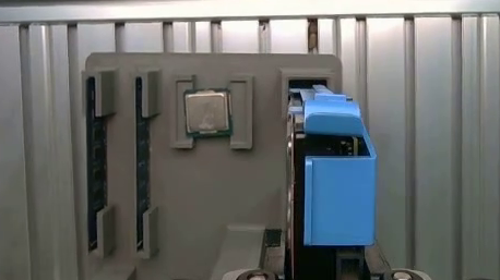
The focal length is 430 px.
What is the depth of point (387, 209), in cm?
36.2
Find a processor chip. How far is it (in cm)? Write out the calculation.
Position in the image: (206, 107)
Opposite edges: (206, 91), (208, 134)
Size in pixels = √((208 - 206)² + (134 - 91)²) = 43 px
Actual size ≈ 3.4 cm
Depth = focal length · actual size / size in pixels = 430 · 3.4 / 43 = 34.0 cm
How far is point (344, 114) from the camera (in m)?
0.123
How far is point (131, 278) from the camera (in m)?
0.349
